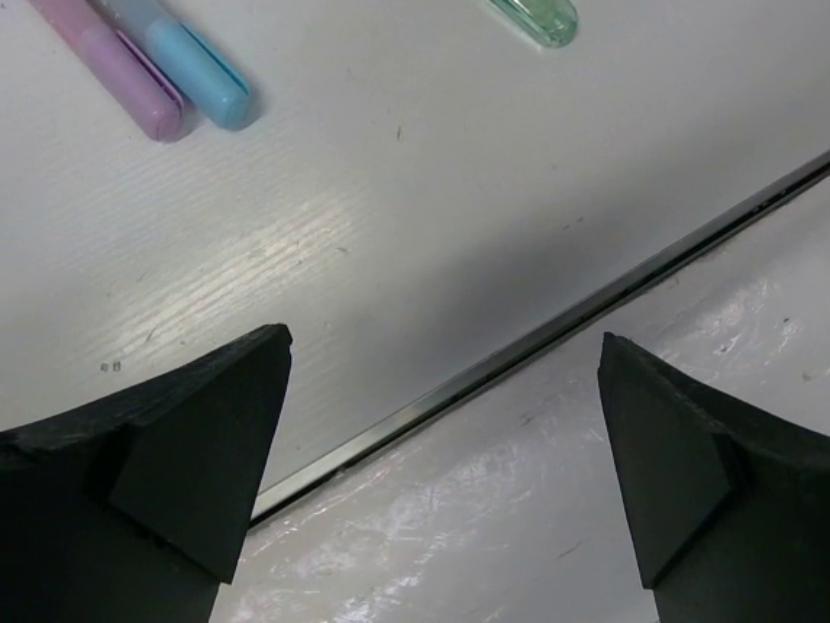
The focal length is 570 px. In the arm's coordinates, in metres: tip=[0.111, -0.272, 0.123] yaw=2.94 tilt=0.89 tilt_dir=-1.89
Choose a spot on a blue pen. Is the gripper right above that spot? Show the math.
Blue pen: at (171, 44)
Spot straight below the gripper: (417, 316)
Error right in the image ≈ -0.100 m
Error up in the image ≈ 0.112 m
Image right, in the arm's axes = (cos(yaw), sin(yaw)) = (cos(2.94), sin(2.94)) = (-0.980, 0.200)
Image up, in the arm's axes = (-sin(yaw), cos(yaw)) = (-0.200, -0.980)
Move = error right * image right + error up * image up = -0.100 * (-0.980, 0.200) + 0.112 * (-0.200, -0.980) = (0.076, -0.130) m
Target = tip + move = (0.111, -0.272) + (0.076, -0.130) = (0.187, -0.402) m
Length of the move = sqrt(0.076^2 + (-0.130)^2) = 0.151 m
Lined up (within 0.02 m)? 0.151 >= 0.02, so no
